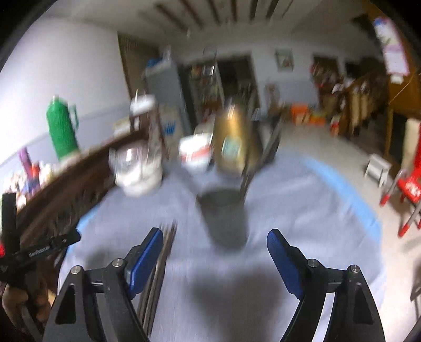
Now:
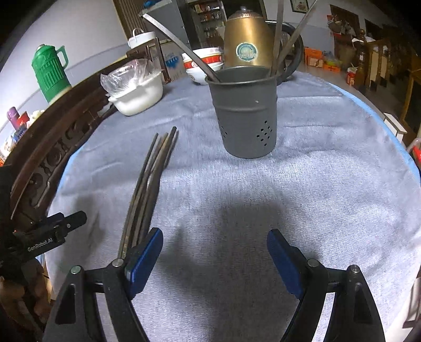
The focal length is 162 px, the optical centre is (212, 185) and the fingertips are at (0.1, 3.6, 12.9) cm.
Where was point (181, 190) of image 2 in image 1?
[181, 276]
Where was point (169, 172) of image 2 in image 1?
[172, 260]
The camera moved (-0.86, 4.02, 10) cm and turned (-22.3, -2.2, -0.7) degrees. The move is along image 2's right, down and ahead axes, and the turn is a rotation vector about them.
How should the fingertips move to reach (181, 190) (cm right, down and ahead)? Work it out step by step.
Same point in image 1: (181, 276)
Lens distortion: too large to triangulate
Estimated depth ≈ 18.8 cm
Right of the camera = (x − centre x) × depth / focal length = (181 − 212) × 18.8 / 162 = -3.6 cm
Down from the camera = (y − centre y) × depth / focal length = (190 − 185) × 18.8 / 162 = 0.6 cm
Offset = (right, down, depth) − fingertips = (-3.6, 0.6, 18.8) − (0.1, 3.6, 12.9) = (-3.7, -3.0, 5.9) cm
Is that point where the fingertips would close? no
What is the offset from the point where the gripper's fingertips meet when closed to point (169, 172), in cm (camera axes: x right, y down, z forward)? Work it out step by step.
Same point in image 1: (172, 260)
Lens distortion: too large to triangulate
Estimated depth ≈ 21.0 cm
Right of the camera = (x − centre x) × depth / focal length = (169 − 212) × 21.0 / 162 = -5.6 cm
Down from the camera = (y − centre y) × depth / focal length = (172 − 185) × 21.0 / 162 = -1.7 cm
Offset = (right, down, depth) − fingertips = (-5.6, -1.7, 21.0) − (0.1, 3.6, 12.9) = (-5.7, -5.3, 8.1) cm
Is that point where the fingertips would close? no
